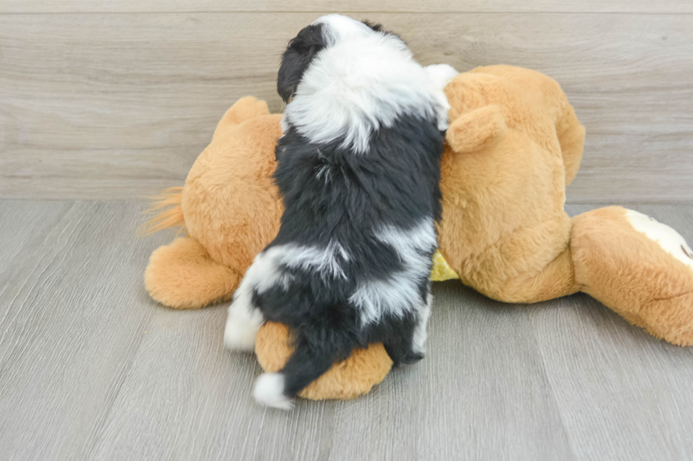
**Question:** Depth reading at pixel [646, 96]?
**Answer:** Depth: 621 millimeters.

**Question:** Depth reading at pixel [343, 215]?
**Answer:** Depth: 444 millimeters.

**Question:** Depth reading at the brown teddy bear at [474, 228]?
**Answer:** Depth: 507 millimeters.

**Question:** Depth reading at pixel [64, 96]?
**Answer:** Depth: 645 millimeters.

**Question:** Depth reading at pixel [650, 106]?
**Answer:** Depth: 626 millimeters.

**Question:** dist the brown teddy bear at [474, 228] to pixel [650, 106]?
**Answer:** About 231 millimeters, straight-line.

